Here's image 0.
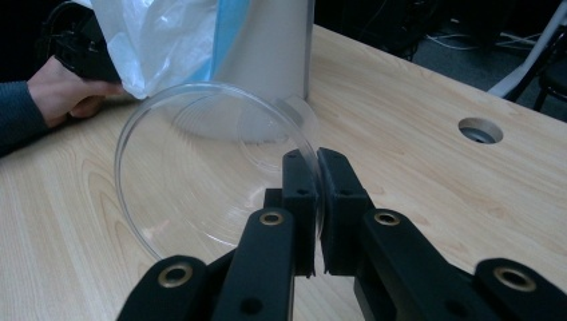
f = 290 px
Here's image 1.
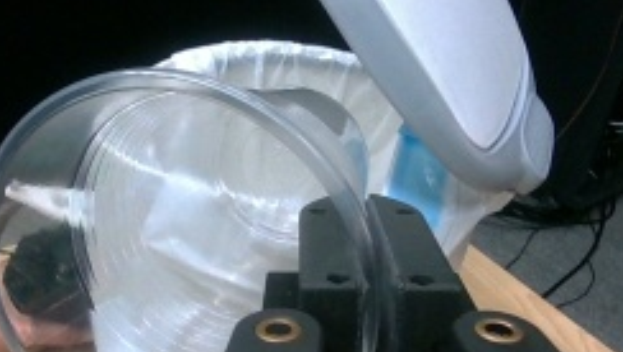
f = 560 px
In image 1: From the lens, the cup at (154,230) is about 16.8cm away.
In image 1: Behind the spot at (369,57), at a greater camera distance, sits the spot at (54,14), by 98.1cm.
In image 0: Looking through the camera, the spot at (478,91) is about 41.1cm away.
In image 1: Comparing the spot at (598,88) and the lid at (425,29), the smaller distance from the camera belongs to the lid at (425,29).
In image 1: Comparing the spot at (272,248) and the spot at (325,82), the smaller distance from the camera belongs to the spot at (272,248).
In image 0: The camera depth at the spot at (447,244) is 25.9cm.
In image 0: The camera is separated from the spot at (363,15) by 149.3cm.
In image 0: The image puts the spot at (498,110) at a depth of 38.1cm.
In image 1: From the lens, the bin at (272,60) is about 38.3cm away.
